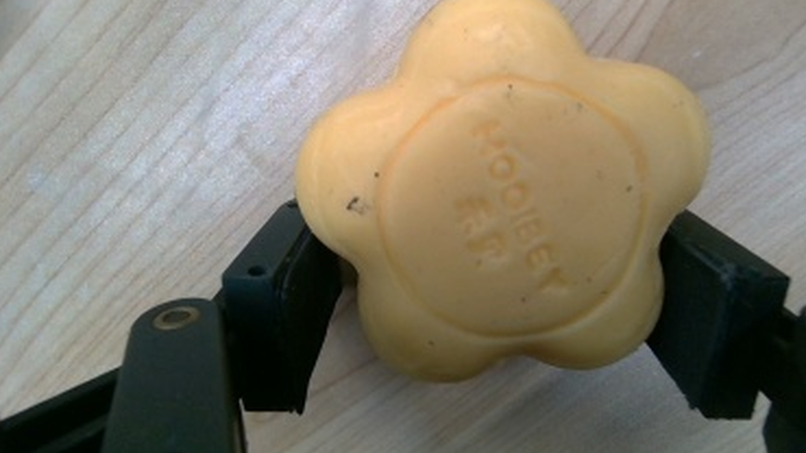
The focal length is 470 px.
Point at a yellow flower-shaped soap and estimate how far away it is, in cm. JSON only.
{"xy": [502, 177], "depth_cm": 5.9}
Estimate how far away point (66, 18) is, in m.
0.095
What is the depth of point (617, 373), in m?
0.109
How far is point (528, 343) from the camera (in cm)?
6.6
